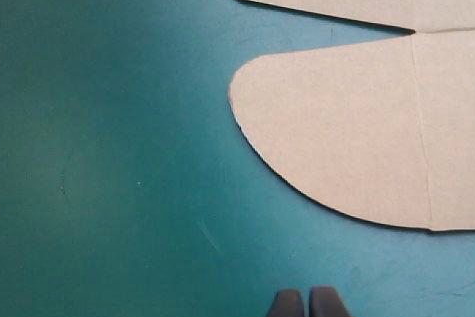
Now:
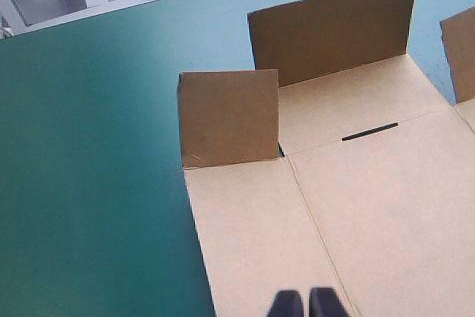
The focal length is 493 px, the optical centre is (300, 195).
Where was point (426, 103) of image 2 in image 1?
out of view
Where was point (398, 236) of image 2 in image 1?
out of view
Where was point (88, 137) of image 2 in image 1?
out of view
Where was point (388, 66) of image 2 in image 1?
out of view
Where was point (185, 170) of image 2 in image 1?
out of view
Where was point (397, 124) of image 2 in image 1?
out of view
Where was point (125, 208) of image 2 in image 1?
out of view
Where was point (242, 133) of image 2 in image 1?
out of view
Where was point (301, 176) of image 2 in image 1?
out of view
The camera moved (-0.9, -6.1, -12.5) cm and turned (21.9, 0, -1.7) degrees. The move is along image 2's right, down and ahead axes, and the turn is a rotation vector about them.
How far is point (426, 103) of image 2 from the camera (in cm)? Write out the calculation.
Match in image 1: out of view, so can't triangulate
Depth by eye ~ 51.4 cm
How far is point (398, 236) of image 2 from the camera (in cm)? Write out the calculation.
Match in image 1: out of view, so can't triangulate
Depth by eye ~ 41.6 cm
